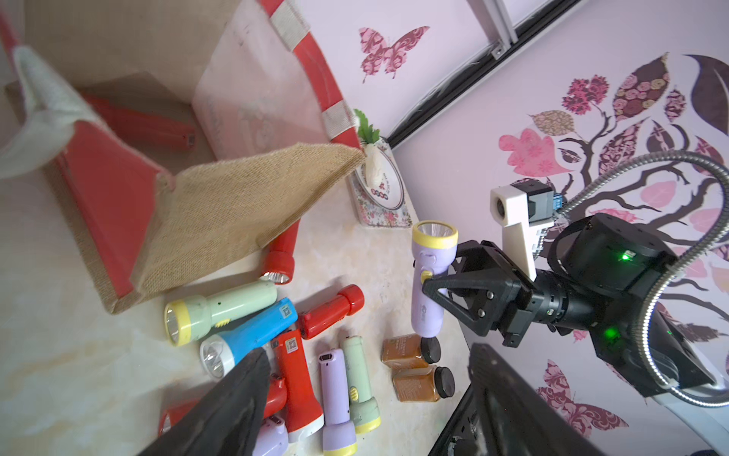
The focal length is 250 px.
What movement along the gripper's own three axes takes its tips to the lilac flashlight located at (338,436)? Answer: left by 0.039 meters, down by 0.301 meters, forward by 0.115 meters
How far from the tips of my gripper is the red flashlight located at (347,303)? Answer: approx. 0.356 meters
